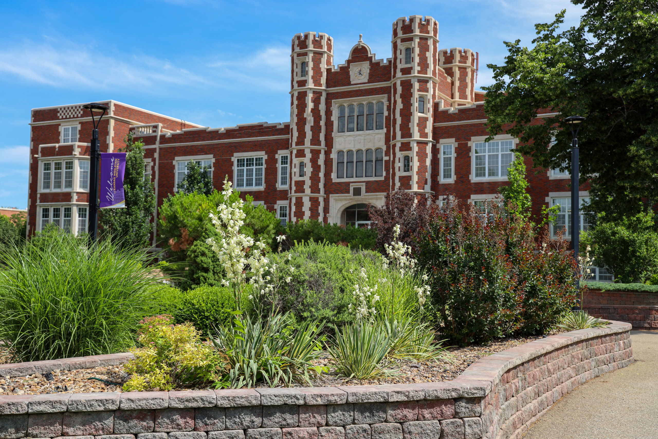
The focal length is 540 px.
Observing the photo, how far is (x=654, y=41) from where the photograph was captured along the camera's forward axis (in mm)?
15320

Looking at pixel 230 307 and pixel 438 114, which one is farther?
pixel 438 114

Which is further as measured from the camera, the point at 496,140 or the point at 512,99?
the point at 496,140

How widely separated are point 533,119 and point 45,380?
26196 millimetres

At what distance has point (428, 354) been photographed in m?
6.41

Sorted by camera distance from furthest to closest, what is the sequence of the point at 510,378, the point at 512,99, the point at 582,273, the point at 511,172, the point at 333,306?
the point at 511,172, the point at 512,99, the point at 582,273, the point at 333,306, the point at 510,378

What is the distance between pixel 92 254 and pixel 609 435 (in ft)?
20.7

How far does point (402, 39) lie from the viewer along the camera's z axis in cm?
2788

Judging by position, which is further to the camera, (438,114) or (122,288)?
(438,114)

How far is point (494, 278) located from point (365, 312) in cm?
209

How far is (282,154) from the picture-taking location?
32.1 m

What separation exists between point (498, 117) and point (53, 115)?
33.2 m

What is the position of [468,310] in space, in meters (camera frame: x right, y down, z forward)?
(1.90, 1.23, 7.31)

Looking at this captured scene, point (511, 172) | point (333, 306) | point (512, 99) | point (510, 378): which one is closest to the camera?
point (510, 378)

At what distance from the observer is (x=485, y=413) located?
4887 mm

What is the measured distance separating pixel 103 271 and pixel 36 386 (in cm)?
157

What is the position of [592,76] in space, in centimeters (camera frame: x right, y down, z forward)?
(826, -449, 1684)

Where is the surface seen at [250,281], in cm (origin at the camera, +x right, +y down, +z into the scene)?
(-91, 72, 626)

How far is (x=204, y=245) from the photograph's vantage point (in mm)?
12805

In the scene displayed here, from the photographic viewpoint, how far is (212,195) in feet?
53.2

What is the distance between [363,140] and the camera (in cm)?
2948

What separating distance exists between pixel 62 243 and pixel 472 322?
18.5 ft

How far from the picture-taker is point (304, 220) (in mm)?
21672
